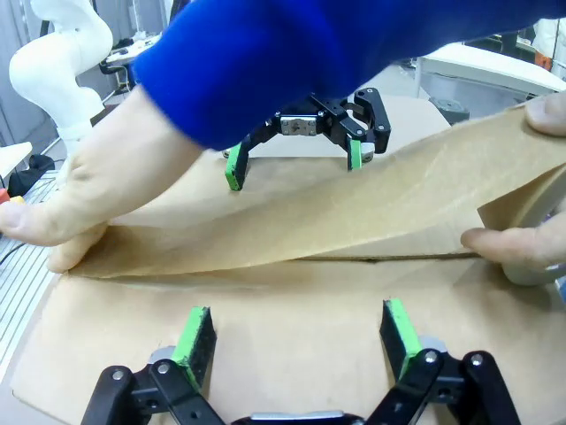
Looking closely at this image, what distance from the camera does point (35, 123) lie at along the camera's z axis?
2.72 metres

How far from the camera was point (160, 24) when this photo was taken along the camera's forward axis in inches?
181.54

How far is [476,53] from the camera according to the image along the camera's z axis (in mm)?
1355

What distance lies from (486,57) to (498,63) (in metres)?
0.09

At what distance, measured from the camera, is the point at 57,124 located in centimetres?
49.9

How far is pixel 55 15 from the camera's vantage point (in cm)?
38.8

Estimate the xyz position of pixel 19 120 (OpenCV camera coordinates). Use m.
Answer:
(-2.817, -1.067, 2.471)

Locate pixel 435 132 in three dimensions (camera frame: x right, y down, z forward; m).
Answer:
(0.294, -0.171, 0.558)

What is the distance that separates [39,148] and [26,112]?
439 millimetres

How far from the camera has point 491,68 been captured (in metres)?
1.11

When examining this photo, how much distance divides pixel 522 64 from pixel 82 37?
6.933ft

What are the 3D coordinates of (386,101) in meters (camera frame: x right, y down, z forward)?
(0.236, -0.273, 0.674)

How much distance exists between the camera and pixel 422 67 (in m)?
1.20

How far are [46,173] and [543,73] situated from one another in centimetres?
243.0

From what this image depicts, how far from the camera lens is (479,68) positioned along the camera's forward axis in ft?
3.68

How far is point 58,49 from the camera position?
0.41 m
